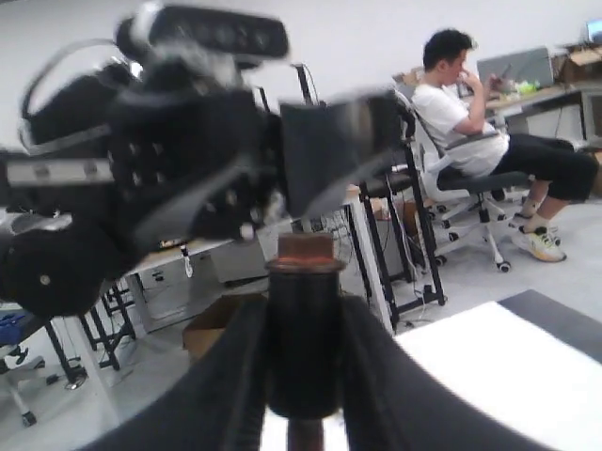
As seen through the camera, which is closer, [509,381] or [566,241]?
[509,381]

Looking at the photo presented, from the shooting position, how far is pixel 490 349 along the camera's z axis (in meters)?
0.65

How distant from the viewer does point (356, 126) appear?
0.561 feet

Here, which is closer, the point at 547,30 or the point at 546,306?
the point at 546,306

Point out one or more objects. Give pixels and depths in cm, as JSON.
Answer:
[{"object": "black sleeve", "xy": [304, 366], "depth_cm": 10.5}]

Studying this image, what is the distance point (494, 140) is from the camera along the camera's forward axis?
2.24 metres

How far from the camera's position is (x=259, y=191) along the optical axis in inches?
8.80

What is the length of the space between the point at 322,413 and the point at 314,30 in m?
3.86

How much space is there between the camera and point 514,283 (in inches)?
85.98

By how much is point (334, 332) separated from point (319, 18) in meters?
3.88

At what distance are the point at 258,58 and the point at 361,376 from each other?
198 millimetres

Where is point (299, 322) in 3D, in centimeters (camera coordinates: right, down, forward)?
(-0.1, 2.7, 10.5)

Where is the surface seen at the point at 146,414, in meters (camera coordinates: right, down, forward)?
(-0.023, 0.031, 0.068)

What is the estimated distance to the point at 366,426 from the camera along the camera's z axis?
0.08 m

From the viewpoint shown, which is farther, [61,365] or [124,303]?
[124,303]

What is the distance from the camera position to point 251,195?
8.71 inches

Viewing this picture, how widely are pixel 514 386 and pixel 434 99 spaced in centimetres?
187.8

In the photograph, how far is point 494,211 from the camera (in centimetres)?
262.0
